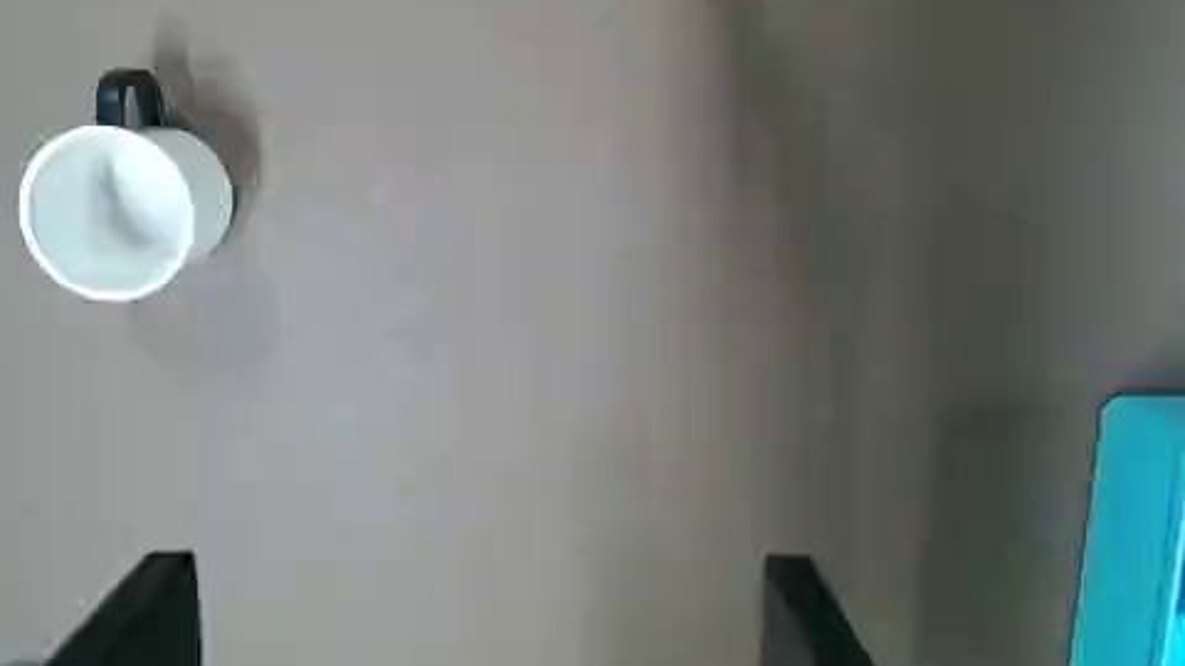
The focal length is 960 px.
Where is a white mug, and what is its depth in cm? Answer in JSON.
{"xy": [124, 201], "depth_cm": 60.3}
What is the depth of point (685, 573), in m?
0.644
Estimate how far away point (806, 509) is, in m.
0.635
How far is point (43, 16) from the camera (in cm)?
58.0
